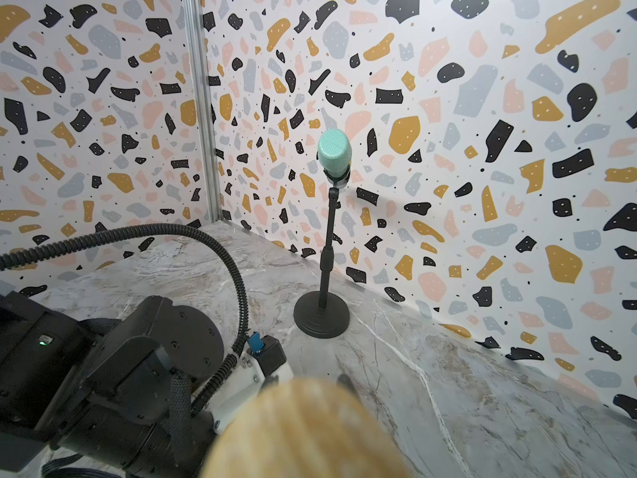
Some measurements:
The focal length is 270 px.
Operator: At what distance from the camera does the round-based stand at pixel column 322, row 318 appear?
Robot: 52.5 centimeters
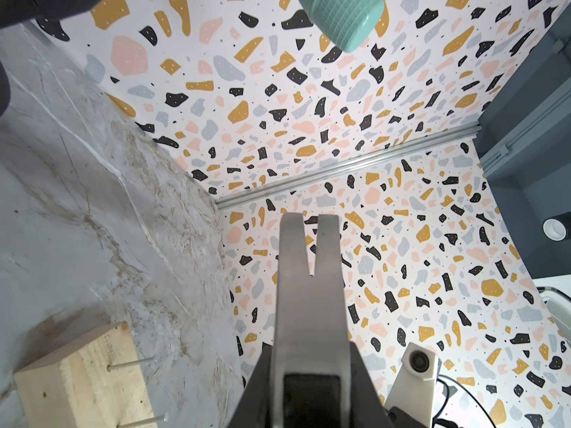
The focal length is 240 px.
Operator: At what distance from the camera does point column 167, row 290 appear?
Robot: 41.8 centimeters
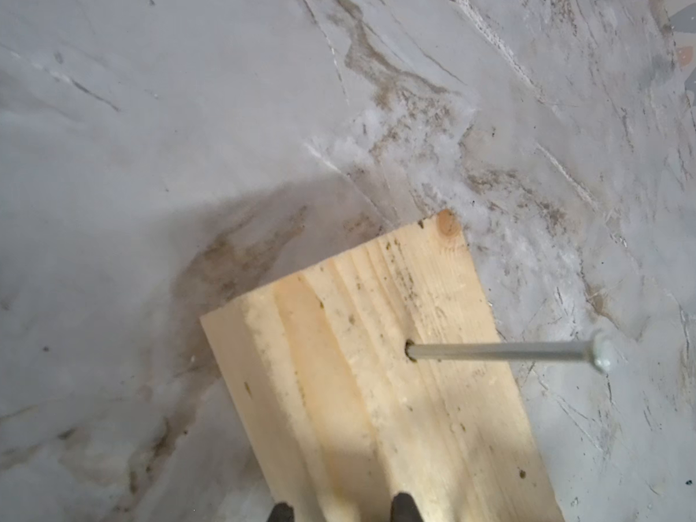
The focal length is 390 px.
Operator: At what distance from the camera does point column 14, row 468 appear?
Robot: 8.2 centimeters
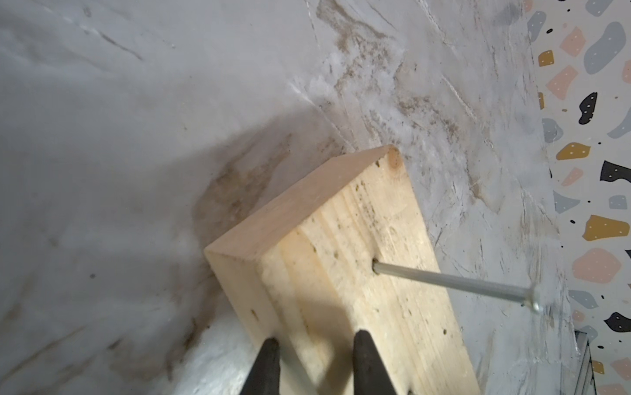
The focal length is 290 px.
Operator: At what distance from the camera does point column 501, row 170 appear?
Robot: 30.9 centimeters
